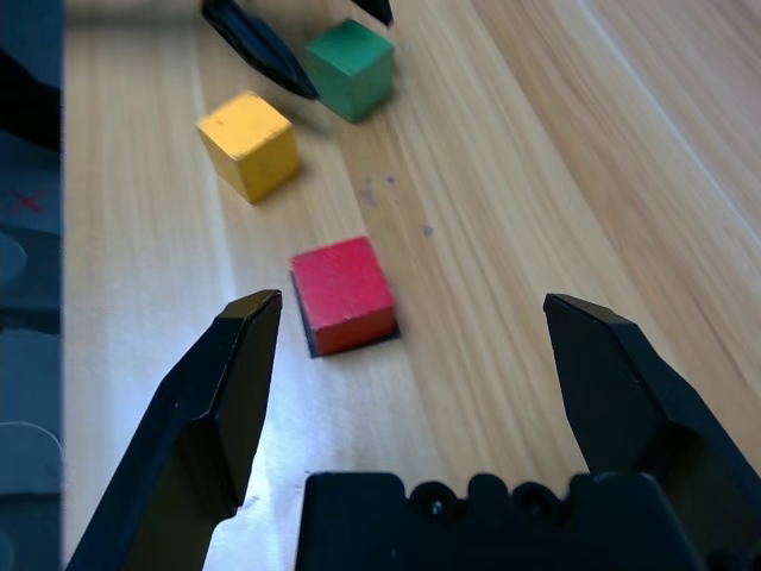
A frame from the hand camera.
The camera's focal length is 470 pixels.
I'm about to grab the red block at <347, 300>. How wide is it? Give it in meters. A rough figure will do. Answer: About 0.04 m
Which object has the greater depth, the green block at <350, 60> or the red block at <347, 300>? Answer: The green block
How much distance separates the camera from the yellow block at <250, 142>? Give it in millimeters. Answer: About 258 mm
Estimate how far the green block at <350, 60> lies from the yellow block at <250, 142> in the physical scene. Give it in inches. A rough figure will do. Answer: About 3 in
